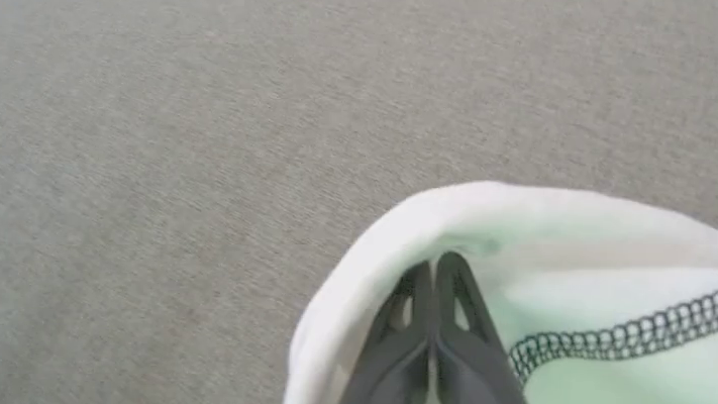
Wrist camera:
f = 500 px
The distance between the lens and the surface at [566, 75] is twenty centimetres.
The estimated distance from the surface at [566, 75] to the surface at [98, 259] is twenty-one centimetres.
As the crow flies, the surface at [483, 45] to the surface at [241, 127] is twelve centimetres.
The surface at [98, 259] is at a depth of twenty-two centimetres.
Measured point to point, the surface at [190, 248] and the surface at [245, 181] are three centimetres apart.
